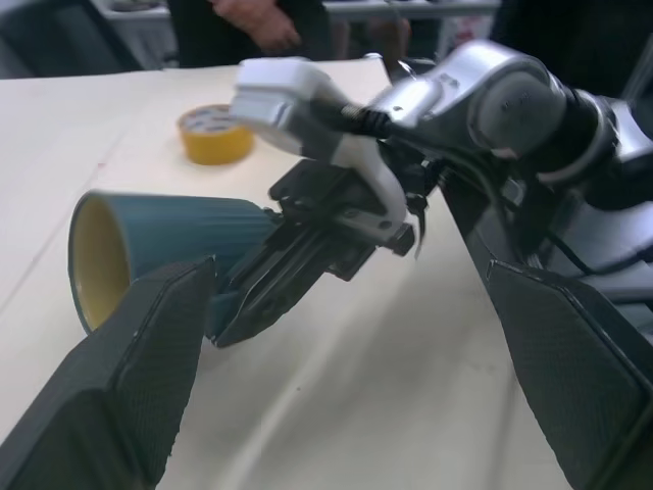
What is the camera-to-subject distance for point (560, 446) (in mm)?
73

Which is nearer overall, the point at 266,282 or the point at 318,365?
the point at 266,282

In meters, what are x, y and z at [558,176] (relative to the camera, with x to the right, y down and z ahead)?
(0.170, -0.052, 0.292)

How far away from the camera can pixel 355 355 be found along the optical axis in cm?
28.5

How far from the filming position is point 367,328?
30.2 cm

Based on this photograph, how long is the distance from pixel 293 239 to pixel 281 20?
779mm

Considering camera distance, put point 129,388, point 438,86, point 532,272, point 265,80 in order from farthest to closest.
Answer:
point 438,86 → point 265,80 → point 532,272 → point 129,388

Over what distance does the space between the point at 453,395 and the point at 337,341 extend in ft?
0.285

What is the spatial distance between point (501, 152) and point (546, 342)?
0.208 metres

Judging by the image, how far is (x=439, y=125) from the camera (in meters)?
0.218

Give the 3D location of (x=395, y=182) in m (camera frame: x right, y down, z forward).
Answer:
(0.037, -0.034, 0.216)

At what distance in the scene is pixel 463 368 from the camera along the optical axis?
0.275 meters

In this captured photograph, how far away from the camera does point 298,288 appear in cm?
20.6

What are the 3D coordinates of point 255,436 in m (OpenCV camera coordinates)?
(-0.044, 0.117, 0.246)

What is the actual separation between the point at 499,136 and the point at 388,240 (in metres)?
0.102

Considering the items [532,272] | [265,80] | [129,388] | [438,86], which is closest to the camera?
[129,388]

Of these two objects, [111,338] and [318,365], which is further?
[318,365]

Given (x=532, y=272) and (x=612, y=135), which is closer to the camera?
(x=532, y=272)

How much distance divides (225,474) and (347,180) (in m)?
0.181

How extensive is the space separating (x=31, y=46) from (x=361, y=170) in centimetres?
99.5

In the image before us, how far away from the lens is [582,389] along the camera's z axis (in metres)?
0.067

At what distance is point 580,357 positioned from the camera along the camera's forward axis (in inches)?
2.67

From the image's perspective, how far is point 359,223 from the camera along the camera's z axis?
20.6cm
